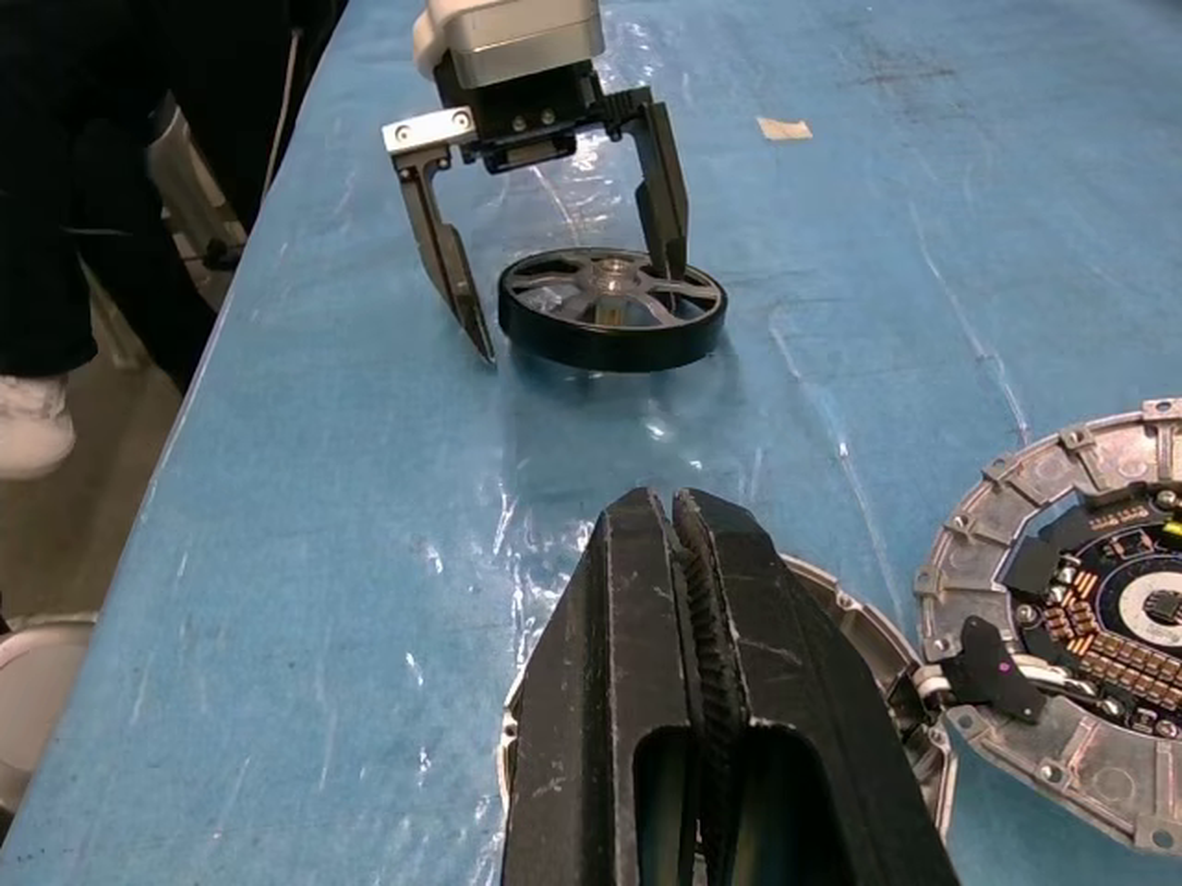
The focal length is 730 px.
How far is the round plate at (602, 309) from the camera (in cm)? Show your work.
Physical size ≈ 7.7 cm
Edge pixels: (499, 300), (722, 320)
Size in the image = √((722 − 499)² + (320 − 300)²) = 224 px
Distance = focal length × physical size / size in the image = 730 × 7.7 / 224 = 25.1 cm
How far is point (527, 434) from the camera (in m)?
0.256
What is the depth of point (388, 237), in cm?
34.8
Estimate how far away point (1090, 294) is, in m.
0.286
